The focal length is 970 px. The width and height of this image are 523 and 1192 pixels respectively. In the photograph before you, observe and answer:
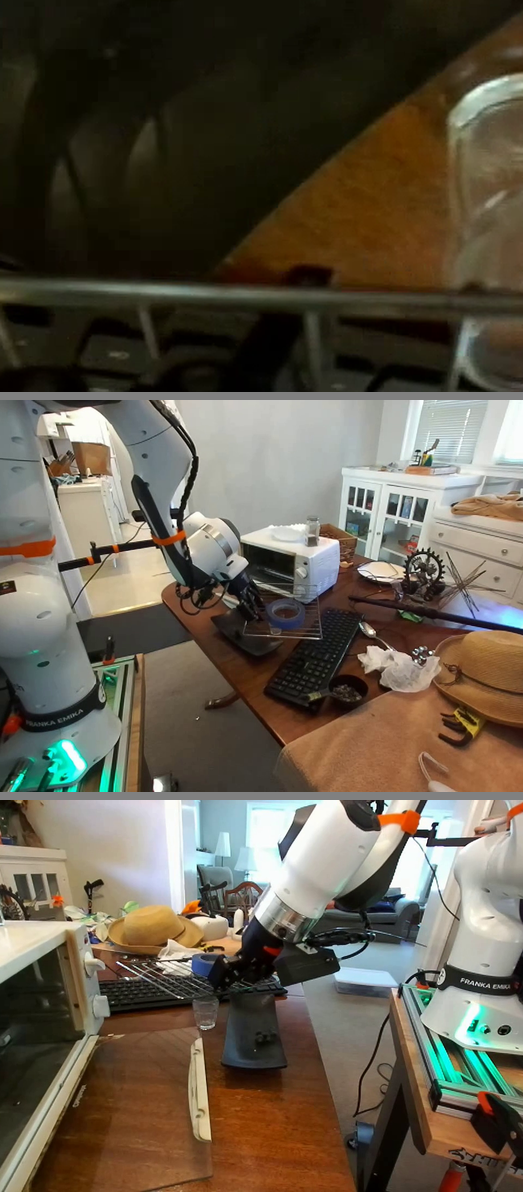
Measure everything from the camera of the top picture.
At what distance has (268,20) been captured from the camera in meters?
0.182

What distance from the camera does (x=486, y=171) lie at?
215 millimetres

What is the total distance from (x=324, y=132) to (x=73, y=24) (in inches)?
2.23

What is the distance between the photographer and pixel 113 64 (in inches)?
7.33

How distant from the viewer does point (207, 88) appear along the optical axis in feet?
0.634

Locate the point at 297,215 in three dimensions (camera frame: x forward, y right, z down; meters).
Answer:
(0.270, 0.010, 0.005)

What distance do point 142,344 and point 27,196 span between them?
0.090 meters

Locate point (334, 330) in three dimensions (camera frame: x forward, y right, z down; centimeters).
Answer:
(30.1, 2.3, 4.2)

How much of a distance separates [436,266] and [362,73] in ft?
0.382

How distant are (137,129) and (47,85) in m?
0.021

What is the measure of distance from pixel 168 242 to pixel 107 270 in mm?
17

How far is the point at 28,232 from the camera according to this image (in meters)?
0.220

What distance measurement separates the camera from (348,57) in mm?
190

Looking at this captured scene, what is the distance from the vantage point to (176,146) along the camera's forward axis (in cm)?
20.4

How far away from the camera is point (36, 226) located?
0.719ft

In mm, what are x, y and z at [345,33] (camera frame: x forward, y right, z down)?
(186, 16, -31)

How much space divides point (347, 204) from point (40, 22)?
0.115m

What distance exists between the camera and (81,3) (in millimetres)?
175
